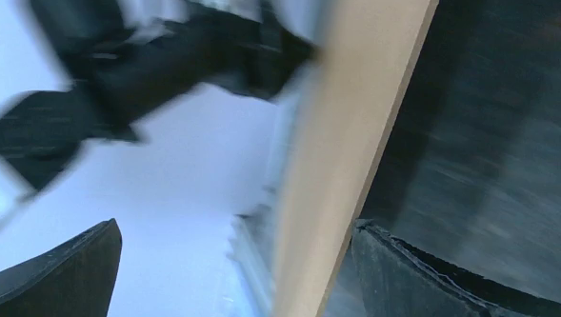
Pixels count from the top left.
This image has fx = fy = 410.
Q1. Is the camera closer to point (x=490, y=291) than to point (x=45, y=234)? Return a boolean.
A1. true

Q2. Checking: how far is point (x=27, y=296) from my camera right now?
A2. 77 mm

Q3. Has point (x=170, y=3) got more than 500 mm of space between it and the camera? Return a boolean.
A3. false

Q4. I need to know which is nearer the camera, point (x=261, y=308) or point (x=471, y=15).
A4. point (x=471, y=15)

